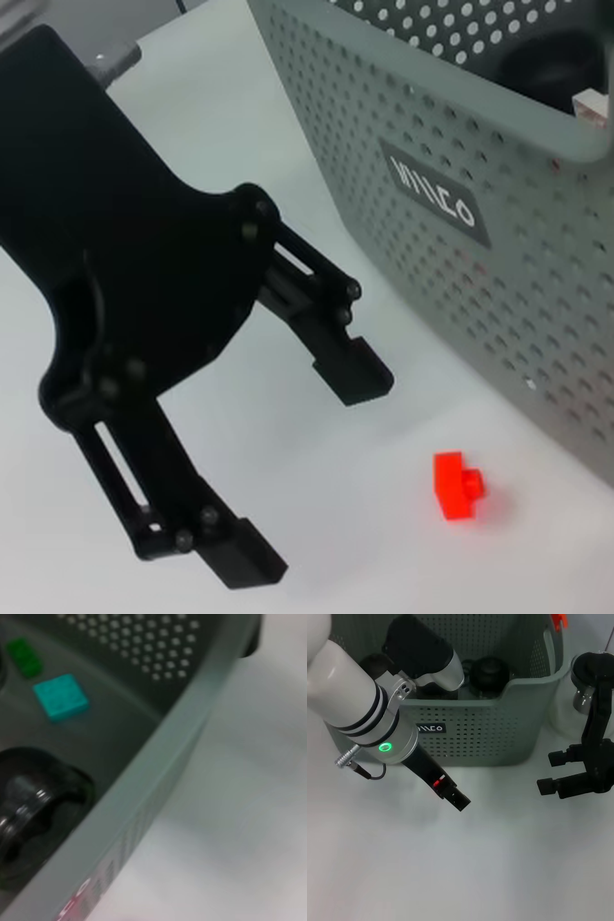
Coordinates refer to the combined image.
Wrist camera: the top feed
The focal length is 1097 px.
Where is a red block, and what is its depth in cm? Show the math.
Pixel: (457, 484)
Edges: (455, 451), (463, 519)
Apparent size = √((463 - 455)² + (519 - 451)²) = 68 px
Physical size ≈ 2.2 cm
Depth = focal length × physical size / apparent size = 1097 × 2.2 / 68 = 35.5 cm
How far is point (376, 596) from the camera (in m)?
0.355
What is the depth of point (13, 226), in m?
0.287
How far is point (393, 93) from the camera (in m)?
0.323
